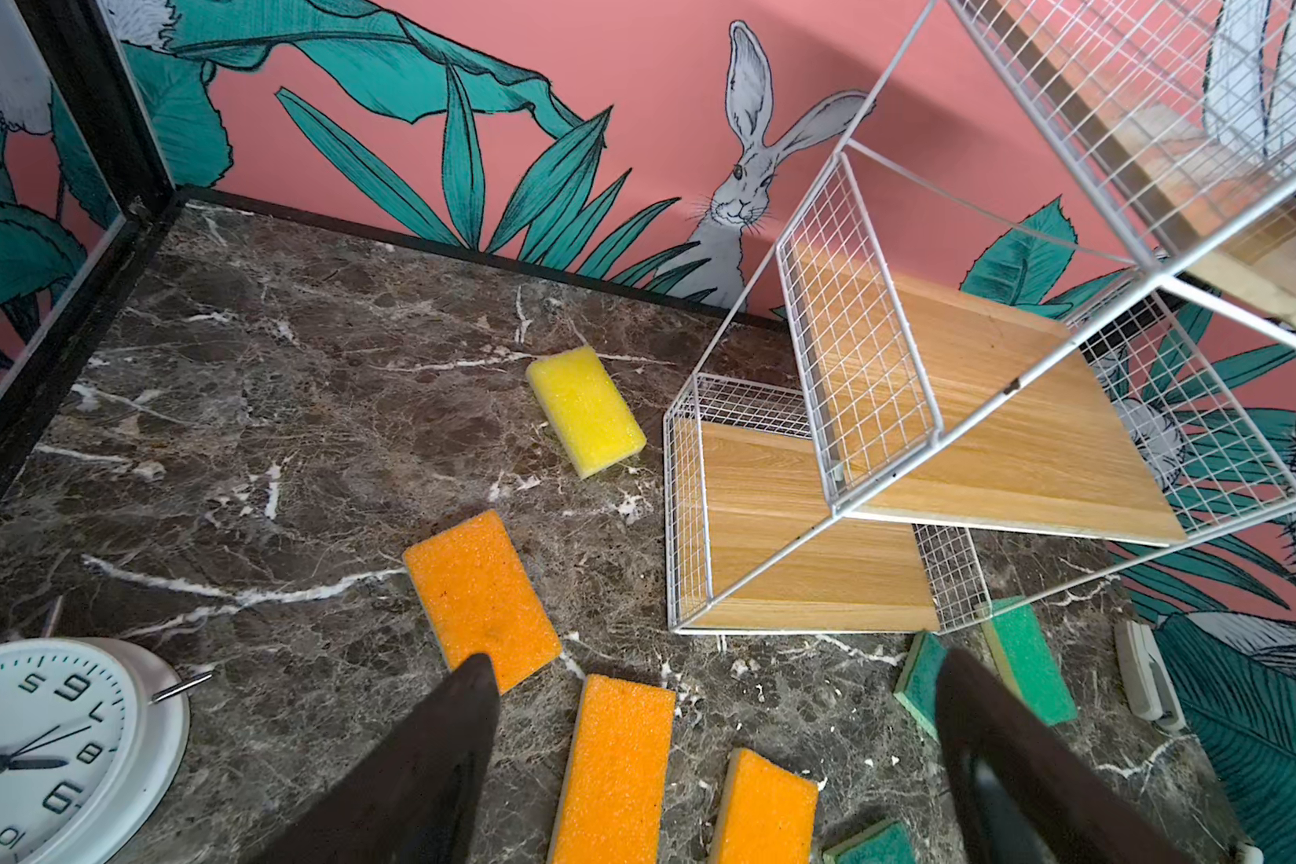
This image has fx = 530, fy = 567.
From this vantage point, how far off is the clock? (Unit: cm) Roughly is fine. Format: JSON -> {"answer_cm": 26}
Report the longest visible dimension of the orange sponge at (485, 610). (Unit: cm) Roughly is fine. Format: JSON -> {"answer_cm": 11}
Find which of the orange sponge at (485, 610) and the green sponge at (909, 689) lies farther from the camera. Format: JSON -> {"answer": "green sponge"}
